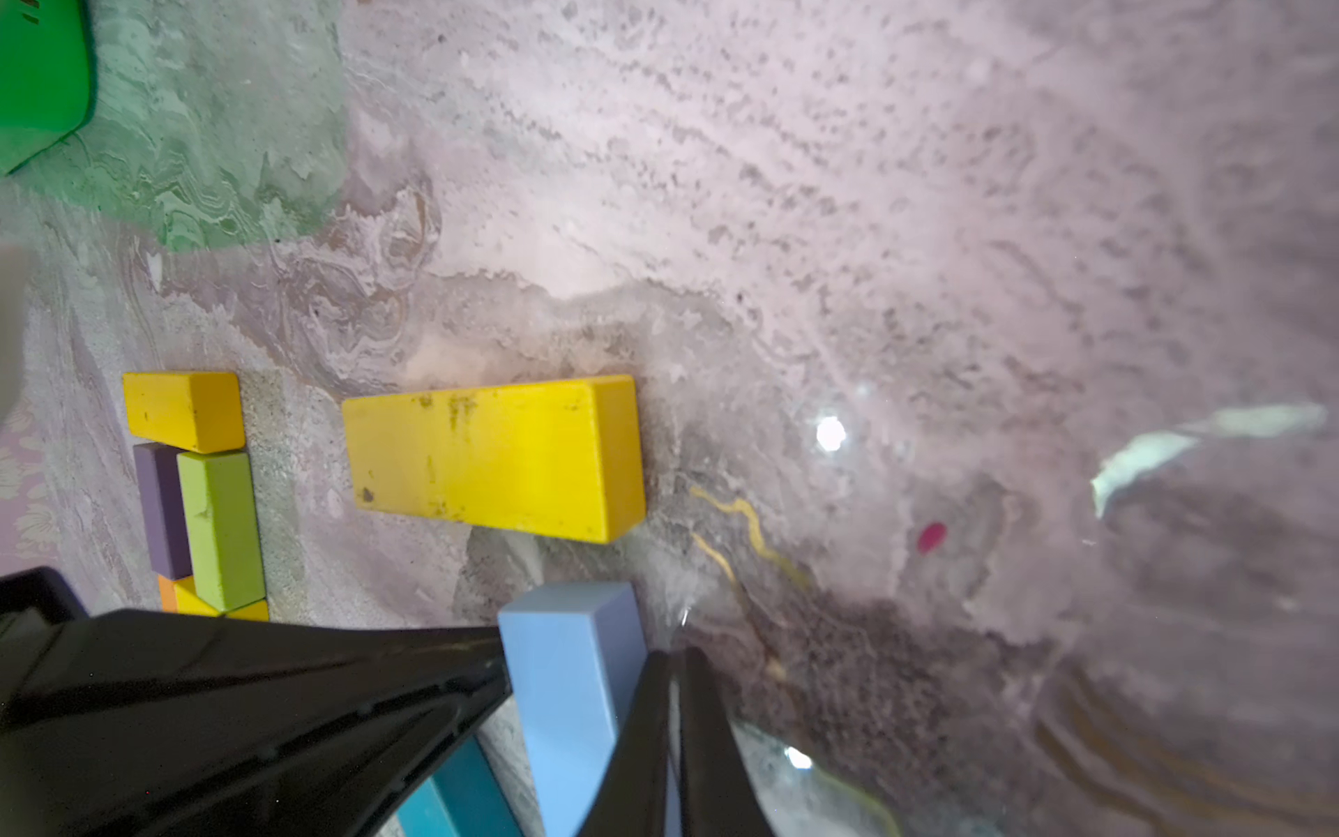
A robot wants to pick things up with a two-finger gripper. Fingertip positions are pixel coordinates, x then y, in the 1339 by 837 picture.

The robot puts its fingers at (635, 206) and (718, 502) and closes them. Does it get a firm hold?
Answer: No

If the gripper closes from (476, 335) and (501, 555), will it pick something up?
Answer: Yes

